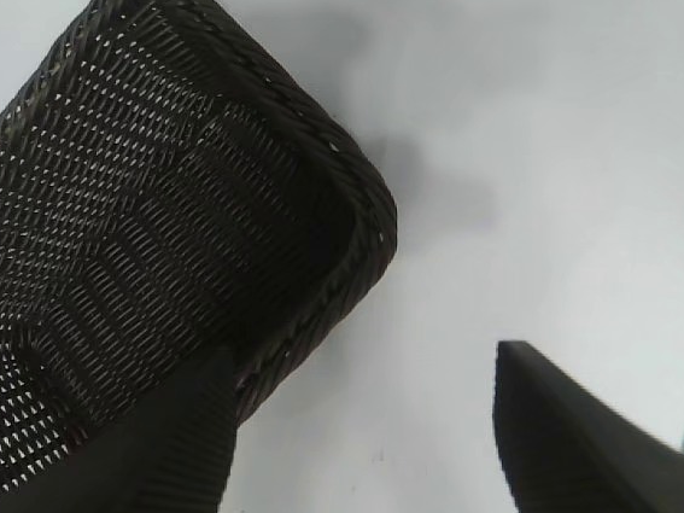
**Okay, the point at (31, 395) versus the point at (524, 133): which one's closer to the camera?**
point at (524, 133)

**Need to know if the point at (613, 314) is further from the camera than the point at (4, 390). Answer yes or no.**
No.

**Is the point at (513, 267) in front of the point at (59, 21), as seen from the camera? Answer yes or no.**
Yes.

